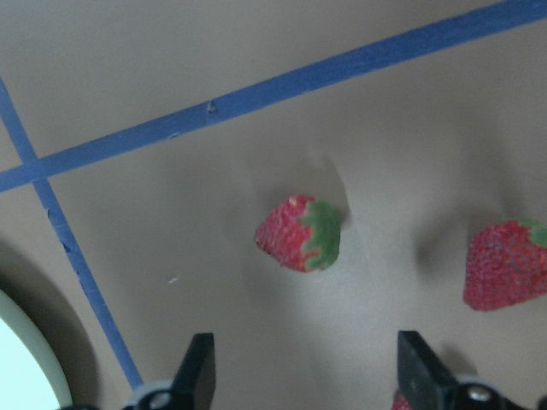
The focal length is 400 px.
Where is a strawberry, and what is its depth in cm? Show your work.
Pixel: (299, 232)
Opposite edges: (273, 210), (336, 257)
Apparent size = sqrt((336 - 273)**2 + (257 - 210)**2) = 79 px
Real size ~ 3.4 cm
Depth = focal length * real size / apparent size = 400 * 3.4 / 79 = 17.2 cm
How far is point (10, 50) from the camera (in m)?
0.179
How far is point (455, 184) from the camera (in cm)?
16.3
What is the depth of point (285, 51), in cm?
15.7
